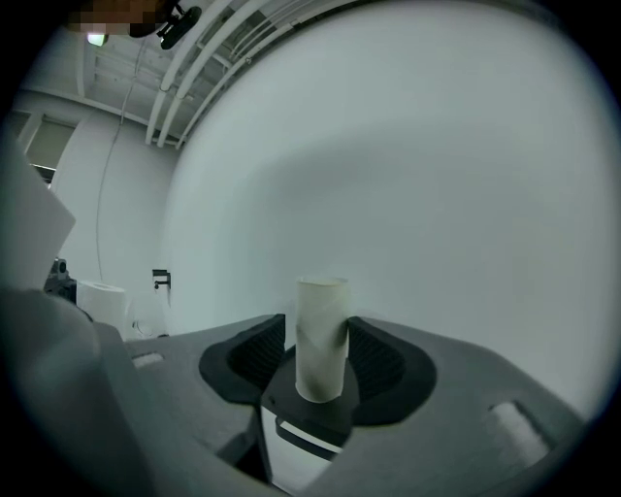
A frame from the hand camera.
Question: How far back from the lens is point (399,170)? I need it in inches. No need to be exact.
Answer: 5 in

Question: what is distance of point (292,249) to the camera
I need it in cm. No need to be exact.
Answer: 20 cm

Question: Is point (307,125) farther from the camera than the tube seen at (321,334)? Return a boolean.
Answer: True

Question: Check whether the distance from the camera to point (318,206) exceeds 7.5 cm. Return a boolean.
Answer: True

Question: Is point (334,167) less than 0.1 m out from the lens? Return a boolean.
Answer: False

